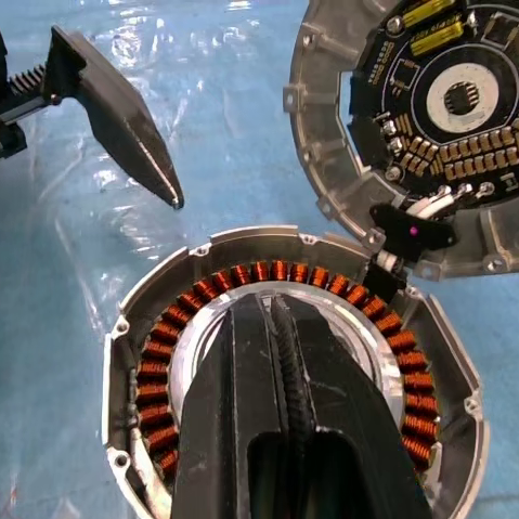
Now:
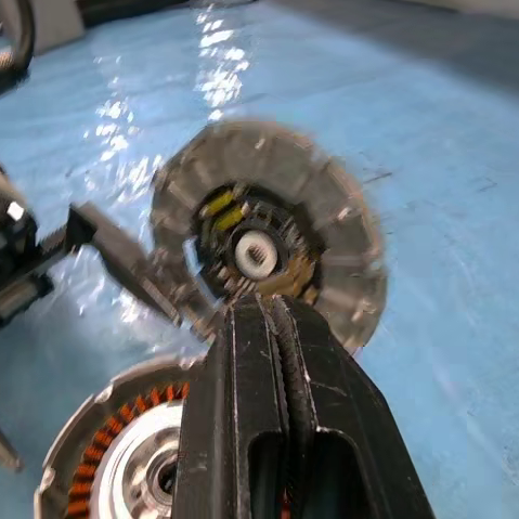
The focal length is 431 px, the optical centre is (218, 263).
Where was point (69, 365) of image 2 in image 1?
[107, 232]
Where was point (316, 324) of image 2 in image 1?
on the gripper
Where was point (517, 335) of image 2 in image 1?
out of view
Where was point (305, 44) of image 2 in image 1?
out of view
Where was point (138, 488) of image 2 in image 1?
hidden
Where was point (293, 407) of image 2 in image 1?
on the gripper
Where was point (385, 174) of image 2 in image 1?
hidden
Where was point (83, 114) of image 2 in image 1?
out of view
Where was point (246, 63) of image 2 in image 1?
out of view
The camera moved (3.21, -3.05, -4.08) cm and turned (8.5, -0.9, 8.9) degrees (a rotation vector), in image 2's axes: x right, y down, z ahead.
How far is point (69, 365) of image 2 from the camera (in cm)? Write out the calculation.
In image 1: (107, 232)
Lens distortion: small
With the camera's turn undone = (107, 232) rotated by (-8.5, 0.9, -8.9) degrees = (115, 313)
Disparity in y = 313 − 365 = -52 px
Pixels from centre = 313 − 263 = 50 px
Depth = (focal length × move down − pixels from centre × move ahead) / disparity = (431 × (-3.05) − 50 × (-4.08)) / (-52) = (-1314.55 − (-204)) / (-52) = -1110.55 / (-52) = 21.4 cm
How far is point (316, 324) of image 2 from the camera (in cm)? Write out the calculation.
In image 1: it moves with the camera, so can't triangulate
Depth ≈ 8.1 cm
